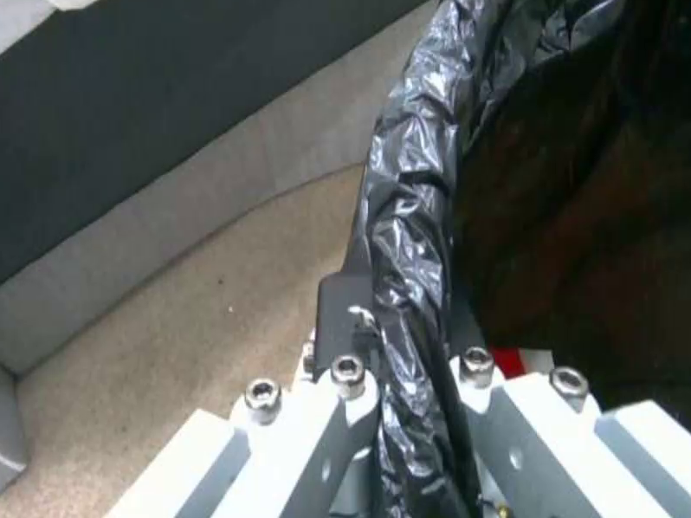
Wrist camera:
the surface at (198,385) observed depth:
41.6cm
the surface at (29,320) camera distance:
43.4cm
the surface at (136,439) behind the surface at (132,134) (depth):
5.7cm
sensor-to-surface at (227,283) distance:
48.0cm
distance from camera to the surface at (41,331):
44.8cm
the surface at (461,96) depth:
13.9cm
